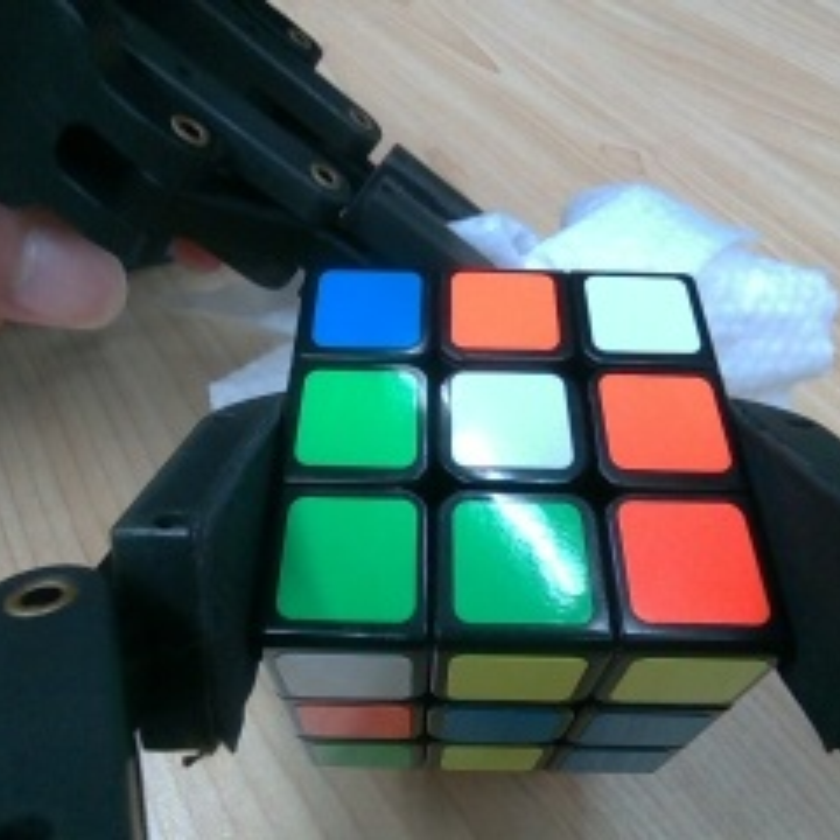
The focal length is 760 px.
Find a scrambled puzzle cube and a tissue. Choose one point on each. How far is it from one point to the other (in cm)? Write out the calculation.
Scrambled puzzle cube: at (509, 463), depth ≈ 8.0 cm
Tissue: at (719, 264), depth ≈ 12.1 cm
Difference across the image ≈ 4.8 cm
Depth difference = 12.1 - 8.0 = 4.1 cm
Straight-line distance = √(difference across the image² + depth difference²) = √(4.8² + 4.1²) = 6.3 cm
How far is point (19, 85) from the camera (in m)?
0.094
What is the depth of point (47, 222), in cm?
11.3
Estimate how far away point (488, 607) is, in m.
0.071
